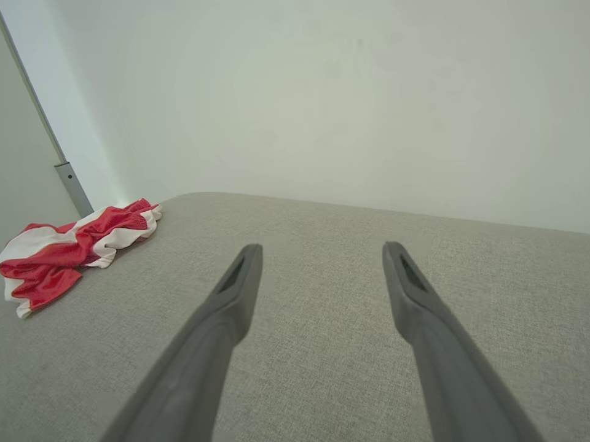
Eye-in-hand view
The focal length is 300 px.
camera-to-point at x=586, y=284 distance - 9 inches.
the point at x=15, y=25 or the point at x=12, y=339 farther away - The point at x=15, y=25.
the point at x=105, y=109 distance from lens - 41 inches.
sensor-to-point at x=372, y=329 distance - 9 inches.
